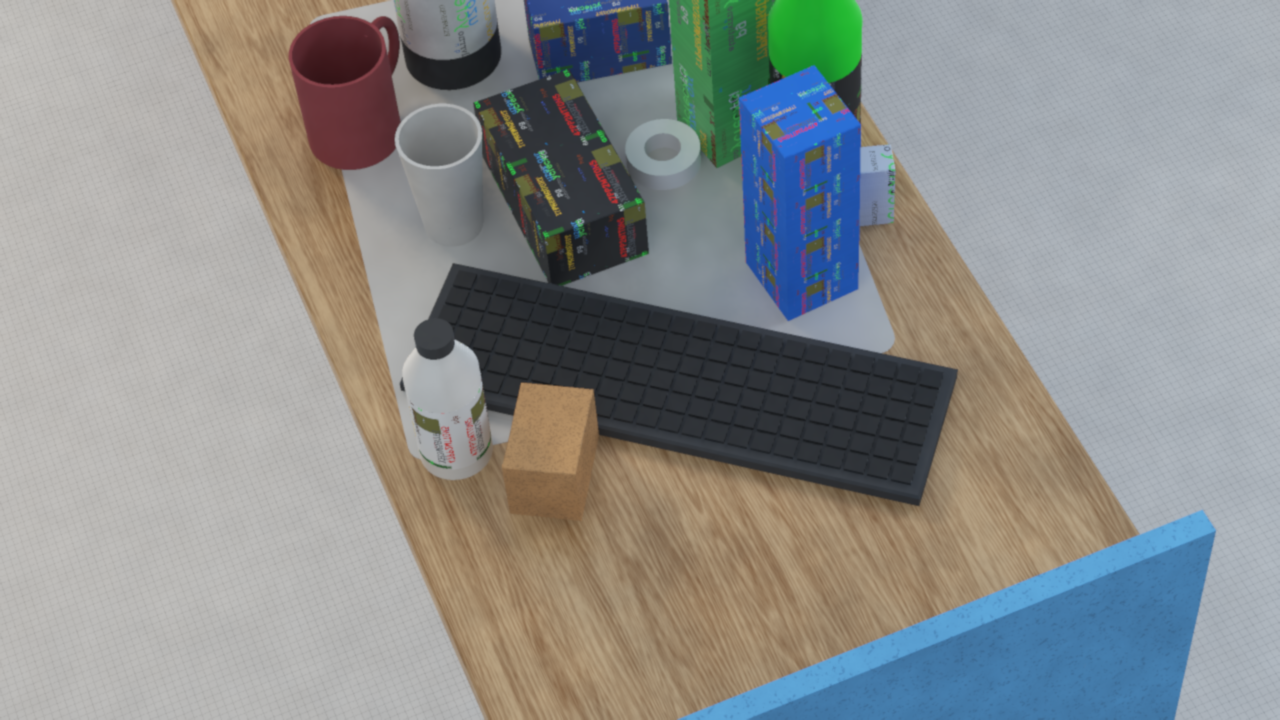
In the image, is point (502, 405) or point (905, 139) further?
point (905, 139)

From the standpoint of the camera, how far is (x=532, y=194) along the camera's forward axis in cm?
217.2

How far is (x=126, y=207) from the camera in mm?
3353

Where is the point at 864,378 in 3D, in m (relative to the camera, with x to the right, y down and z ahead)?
(0.180, 0.015, 2.105)

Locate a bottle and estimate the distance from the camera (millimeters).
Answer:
(447, 403), 2007 millimeters

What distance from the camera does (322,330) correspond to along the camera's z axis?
2.188 metres

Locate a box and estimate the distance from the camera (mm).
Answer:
[562, 178], 2180 mm

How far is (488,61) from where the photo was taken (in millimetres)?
2335

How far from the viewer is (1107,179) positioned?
3.287 metres

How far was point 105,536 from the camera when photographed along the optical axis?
10.018ft

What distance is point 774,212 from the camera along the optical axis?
207.7 cm

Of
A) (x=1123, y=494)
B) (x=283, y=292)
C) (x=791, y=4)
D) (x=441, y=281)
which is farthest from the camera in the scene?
(x=283, y=292)

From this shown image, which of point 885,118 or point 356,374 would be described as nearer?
point 356,374

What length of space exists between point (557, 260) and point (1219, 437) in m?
1.161

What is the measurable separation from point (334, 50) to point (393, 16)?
13.1 cm

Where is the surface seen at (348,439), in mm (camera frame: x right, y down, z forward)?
(-347, 95, 3116)

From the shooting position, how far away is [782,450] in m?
2.068

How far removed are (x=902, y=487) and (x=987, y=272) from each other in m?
1.205

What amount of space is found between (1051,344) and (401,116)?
1095 mm
